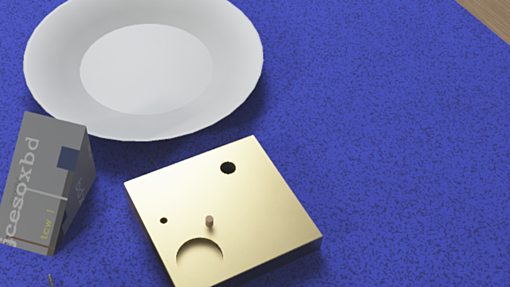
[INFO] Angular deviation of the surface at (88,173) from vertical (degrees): 0
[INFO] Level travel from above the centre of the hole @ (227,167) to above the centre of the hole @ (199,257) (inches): 3
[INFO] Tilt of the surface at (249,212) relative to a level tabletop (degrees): 0
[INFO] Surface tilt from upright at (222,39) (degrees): 67
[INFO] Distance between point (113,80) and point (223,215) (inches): 7
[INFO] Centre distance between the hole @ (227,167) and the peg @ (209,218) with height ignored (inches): 2
